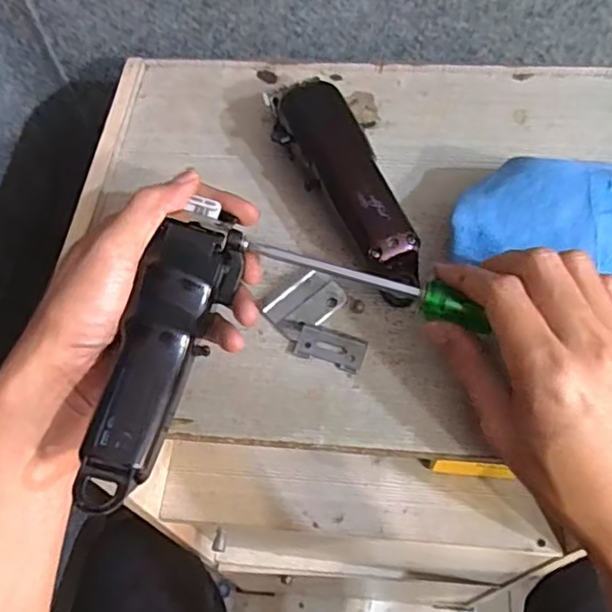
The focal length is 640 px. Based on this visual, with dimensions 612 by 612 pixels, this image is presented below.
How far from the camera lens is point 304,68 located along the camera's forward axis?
1.621 feet

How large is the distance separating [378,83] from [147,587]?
546 millimetres

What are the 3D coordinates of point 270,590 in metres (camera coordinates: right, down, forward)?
(-0.063, 0.505, 1.136)

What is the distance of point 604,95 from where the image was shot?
1.515 ft

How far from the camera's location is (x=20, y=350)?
32.3 cm

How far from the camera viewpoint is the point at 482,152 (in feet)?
1.46

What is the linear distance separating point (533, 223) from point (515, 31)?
21.5 centimetres

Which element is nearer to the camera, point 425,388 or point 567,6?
point 425,388

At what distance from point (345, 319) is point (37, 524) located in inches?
8.03

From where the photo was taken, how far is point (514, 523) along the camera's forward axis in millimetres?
585

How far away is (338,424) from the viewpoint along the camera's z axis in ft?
1.18

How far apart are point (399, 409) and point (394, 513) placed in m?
0.27

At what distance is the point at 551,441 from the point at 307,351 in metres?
0.14

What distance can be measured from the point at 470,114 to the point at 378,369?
0.21 m

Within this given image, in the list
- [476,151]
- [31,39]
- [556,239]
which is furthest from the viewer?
[31,39]

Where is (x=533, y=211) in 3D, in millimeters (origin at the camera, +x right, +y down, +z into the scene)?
(130, -54, 366)

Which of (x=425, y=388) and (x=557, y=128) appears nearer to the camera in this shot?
(x=425, y=388)

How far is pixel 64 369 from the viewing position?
328 millimetres

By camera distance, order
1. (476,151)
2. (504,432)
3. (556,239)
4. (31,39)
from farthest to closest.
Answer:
(31,39) → (476,151) → (556,239) → (504,432)

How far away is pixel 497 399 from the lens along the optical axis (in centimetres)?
32.4

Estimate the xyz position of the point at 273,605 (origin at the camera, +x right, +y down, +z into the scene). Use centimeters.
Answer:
(-5.8, 52.8, 112.6)

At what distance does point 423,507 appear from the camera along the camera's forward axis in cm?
59.6

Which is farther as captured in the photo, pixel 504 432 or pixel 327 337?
pixel 327 337
